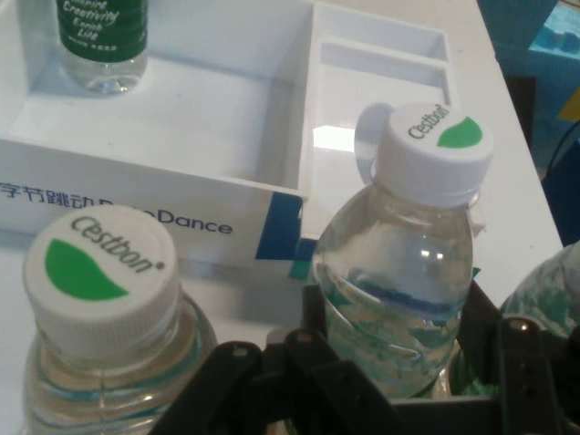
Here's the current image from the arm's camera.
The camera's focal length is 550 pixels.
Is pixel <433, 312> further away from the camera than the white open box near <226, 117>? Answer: Nope
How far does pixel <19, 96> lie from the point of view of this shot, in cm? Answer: Roughly 38.2 centimeters
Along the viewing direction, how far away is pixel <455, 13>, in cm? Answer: Roughly 61.6 centimeters
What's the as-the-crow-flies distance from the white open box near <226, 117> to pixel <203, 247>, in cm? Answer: Roughly 13.6 centimeters
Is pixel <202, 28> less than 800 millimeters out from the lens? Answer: Yep
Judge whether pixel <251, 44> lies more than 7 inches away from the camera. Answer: Yep
